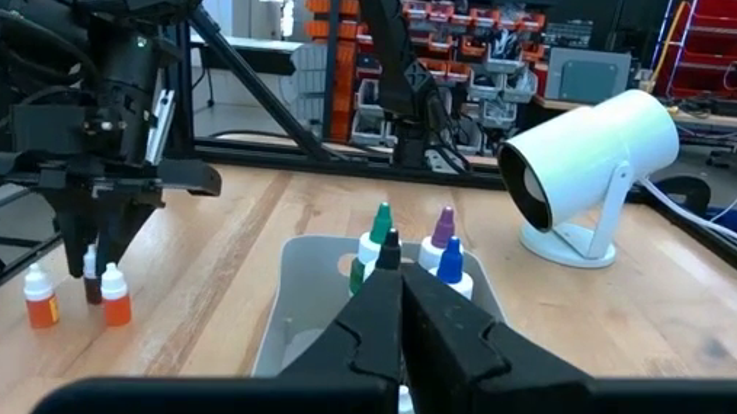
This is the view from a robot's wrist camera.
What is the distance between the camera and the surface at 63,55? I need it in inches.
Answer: 13.1 inches
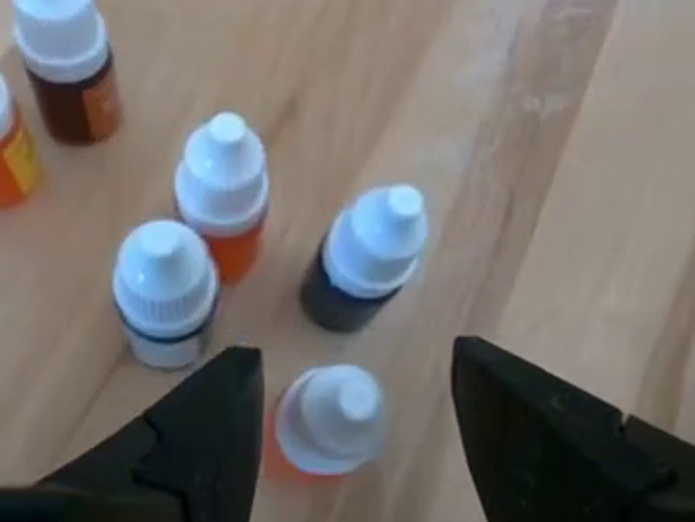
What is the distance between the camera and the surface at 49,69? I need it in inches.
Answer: 4.8 inches
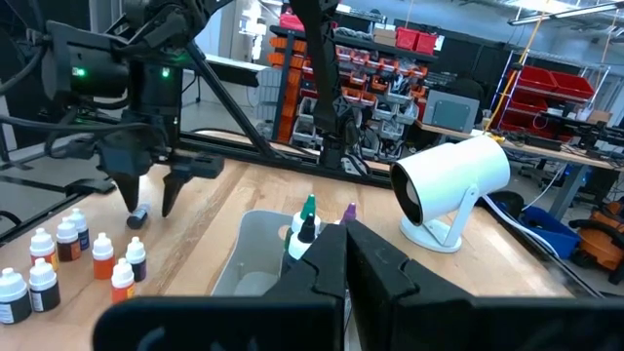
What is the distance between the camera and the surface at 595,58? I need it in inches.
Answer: 163.5 inches
